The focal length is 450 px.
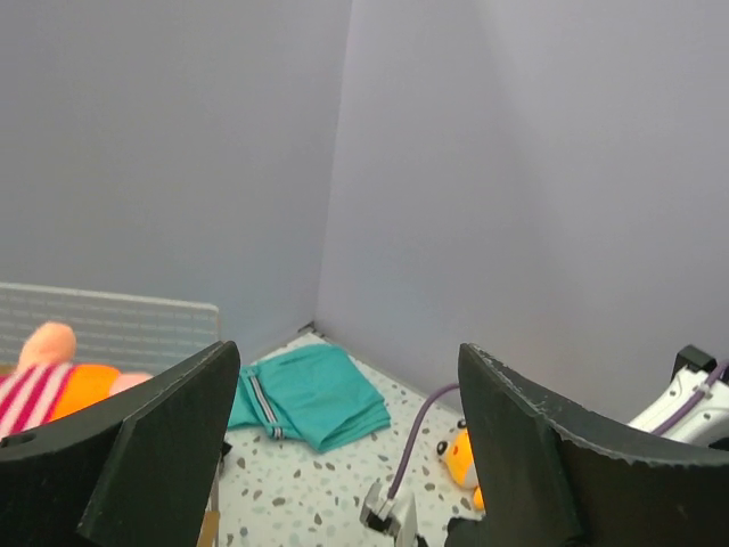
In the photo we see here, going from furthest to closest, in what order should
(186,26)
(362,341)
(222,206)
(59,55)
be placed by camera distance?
(362,341) > (222,206) > (186,26) > (59,55)

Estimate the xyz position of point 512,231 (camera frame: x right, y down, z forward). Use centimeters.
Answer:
(26.7, -8.6, 84.5)

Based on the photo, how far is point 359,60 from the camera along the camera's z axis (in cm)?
93.0

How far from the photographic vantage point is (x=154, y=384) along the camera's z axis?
10.1 cm

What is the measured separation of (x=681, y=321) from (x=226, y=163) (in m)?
0.82

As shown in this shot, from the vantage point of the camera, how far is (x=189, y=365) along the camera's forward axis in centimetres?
11.6

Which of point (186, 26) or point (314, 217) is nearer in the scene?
point (186, 26)

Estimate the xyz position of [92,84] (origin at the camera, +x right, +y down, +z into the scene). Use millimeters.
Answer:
(-360, -248, 566)

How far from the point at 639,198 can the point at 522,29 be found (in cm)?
33.8

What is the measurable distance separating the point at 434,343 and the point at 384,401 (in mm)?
181

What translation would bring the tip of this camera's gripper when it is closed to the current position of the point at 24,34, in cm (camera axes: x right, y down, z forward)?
(-38.0, -29.5, 34.5)

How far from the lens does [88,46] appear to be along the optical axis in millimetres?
545

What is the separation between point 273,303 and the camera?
3.501 feet

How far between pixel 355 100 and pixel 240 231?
0.38 m

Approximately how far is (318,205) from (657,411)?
2.630 ft

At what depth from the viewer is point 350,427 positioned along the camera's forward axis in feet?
2.86

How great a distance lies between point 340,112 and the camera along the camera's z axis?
0.99m

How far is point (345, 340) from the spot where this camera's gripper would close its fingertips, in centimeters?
105.9

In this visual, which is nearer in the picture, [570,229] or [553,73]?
[553,73]

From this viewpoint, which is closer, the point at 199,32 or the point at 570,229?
the point at 199,32

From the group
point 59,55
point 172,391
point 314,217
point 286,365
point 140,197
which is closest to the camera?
point 172,391

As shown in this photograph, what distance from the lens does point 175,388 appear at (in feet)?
0.33

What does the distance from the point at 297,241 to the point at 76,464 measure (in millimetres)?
1001

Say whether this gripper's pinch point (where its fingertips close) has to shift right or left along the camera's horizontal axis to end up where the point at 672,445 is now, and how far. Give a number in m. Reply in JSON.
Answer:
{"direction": "right", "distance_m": 0.056}

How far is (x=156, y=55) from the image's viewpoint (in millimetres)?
616

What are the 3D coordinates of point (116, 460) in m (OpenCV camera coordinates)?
(-0.044, 0.031, 0.075)

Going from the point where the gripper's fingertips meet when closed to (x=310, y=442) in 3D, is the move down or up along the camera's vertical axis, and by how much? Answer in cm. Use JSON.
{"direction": "down", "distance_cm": 28.1}
